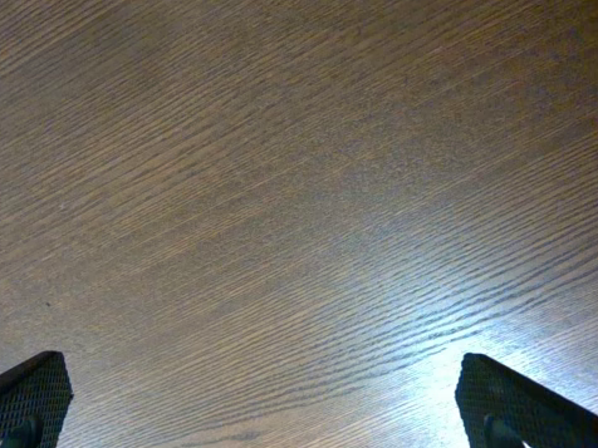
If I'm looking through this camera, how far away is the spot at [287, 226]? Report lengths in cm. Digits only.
24.3
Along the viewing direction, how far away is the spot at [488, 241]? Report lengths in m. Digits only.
0.253
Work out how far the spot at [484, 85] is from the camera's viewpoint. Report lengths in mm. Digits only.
236
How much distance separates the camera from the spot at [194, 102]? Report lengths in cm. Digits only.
22.4
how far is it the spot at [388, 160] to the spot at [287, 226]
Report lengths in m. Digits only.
0.070
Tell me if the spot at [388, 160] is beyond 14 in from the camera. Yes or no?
no
